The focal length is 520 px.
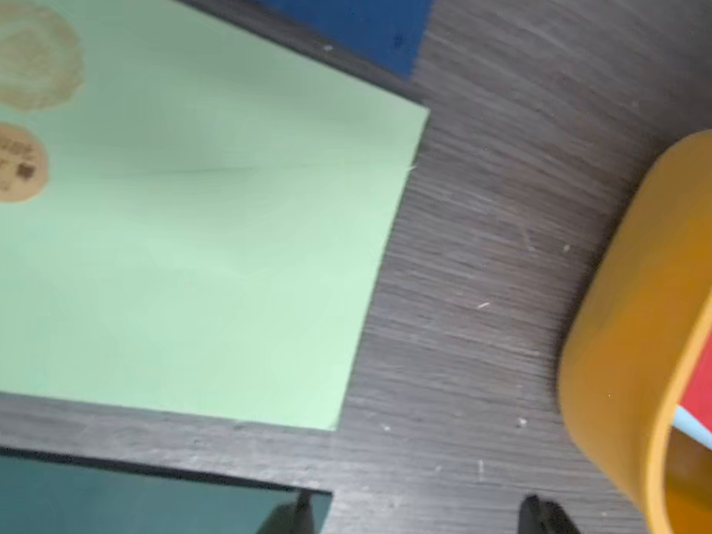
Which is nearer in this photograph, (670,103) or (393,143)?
(393,143)

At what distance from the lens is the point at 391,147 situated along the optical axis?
0.171 meters

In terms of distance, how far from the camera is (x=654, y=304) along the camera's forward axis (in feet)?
0.515

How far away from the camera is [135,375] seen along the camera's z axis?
0.163 meters

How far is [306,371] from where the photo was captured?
0.584ft

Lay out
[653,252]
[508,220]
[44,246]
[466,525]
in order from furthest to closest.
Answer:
[466,525] > [508,220] > [653,252] > [44,246]

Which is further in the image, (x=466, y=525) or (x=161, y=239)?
(x=466, y=525)

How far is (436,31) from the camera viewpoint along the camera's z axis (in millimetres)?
170

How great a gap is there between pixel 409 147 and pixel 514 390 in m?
0.103

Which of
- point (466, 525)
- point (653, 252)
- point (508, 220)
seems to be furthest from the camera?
point (466, 525)

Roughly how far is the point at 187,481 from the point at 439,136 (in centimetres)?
13.6

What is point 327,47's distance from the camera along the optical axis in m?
0.162

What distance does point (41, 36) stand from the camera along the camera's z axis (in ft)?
0.460

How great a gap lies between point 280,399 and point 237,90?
3.69 inches

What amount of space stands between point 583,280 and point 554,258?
18mm

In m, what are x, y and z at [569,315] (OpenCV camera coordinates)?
(0.090, 0.019, 0.208)

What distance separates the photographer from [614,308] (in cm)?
17.6

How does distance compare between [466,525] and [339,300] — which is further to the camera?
[466,525]

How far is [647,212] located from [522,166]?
4.9 centimetres

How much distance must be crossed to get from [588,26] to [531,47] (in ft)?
0.089

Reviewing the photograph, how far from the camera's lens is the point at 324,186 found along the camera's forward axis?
169mm

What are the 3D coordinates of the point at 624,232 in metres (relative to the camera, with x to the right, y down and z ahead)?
(0.106, -0.013, 0.193)

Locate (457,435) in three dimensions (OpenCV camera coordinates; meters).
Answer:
(0.041, 0.062, 0.203)
